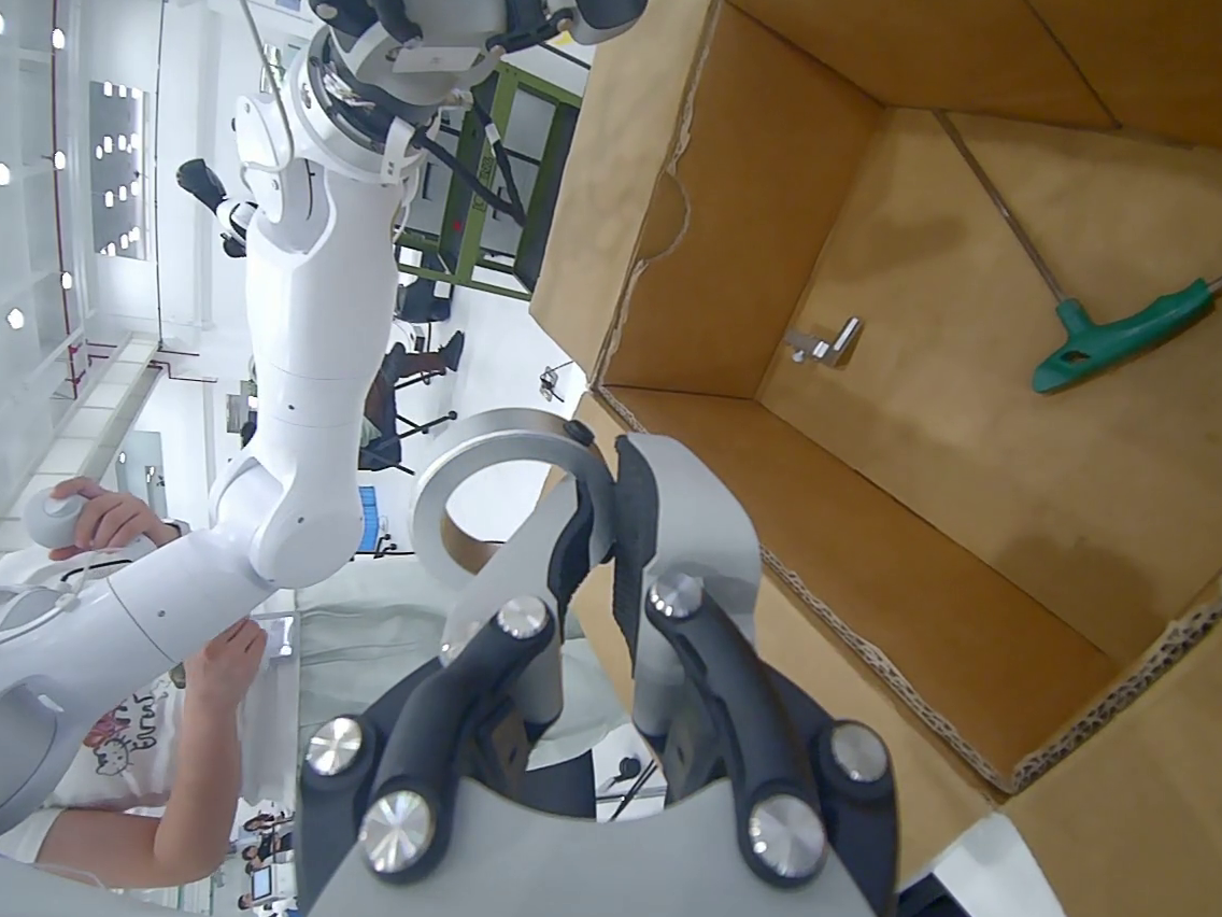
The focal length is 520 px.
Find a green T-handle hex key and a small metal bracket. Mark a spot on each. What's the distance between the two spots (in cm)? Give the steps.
Green T-handle hex key: at (1092, 347), depth ≈ 22.7 cm
Small metal bracket: at (810, 347), depth ≈ 35.5 cm
Offset across the image ≈ 9.5 cm
Depth offset = 35.5 - 22.7 = 12.8 cm
Straight-line distance = √(offset across the image² + depth offset²) = √(9.5² + 12.8²) = 15.9 cm
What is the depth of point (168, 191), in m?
4.86
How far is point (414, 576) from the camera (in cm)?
72.3
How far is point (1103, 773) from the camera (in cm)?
12.9
